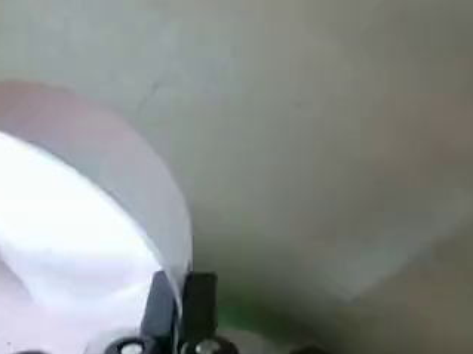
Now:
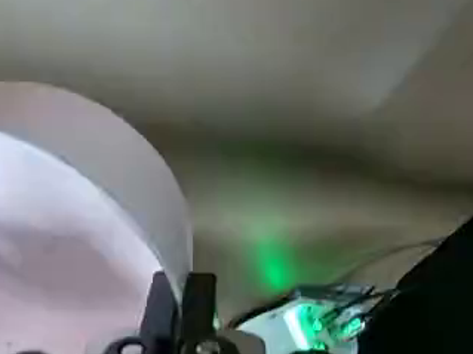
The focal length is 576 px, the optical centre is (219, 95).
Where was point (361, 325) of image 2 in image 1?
out of view
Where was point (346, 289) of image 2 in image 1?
out of view
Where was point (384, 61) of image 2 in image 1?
[368, 261]
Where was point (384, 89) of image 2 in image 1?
[362, 286]
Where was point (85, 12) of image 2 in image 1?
hidden
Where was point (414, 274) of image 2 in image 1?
out of view
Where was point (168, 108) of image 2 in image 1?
hidden
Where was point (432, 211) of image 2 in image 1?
out of view
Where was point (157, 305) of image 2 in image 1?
on the gripper
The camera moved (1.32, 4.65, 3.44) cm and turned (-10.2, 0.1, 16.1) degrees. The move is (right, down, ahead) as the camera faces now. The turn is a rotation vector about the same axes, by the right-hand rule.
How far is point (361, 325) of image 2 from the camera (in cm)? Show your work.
In image 1: out of view, so can't triangulate
Depth ≈ 81.1 cm
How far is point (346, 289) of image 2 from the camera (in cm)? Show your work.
In image 1: out of view, so can't triangulate
Depth ≈ 82.8 cm
